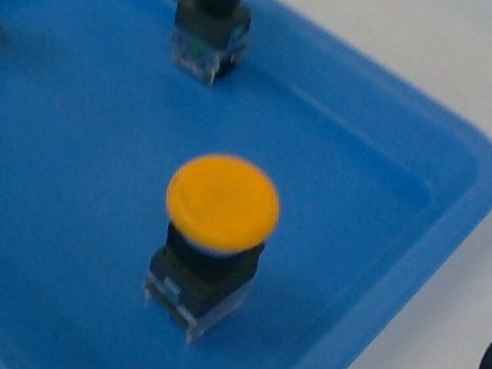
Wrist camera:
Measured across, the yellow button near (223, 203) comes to 3.7 centimetres.
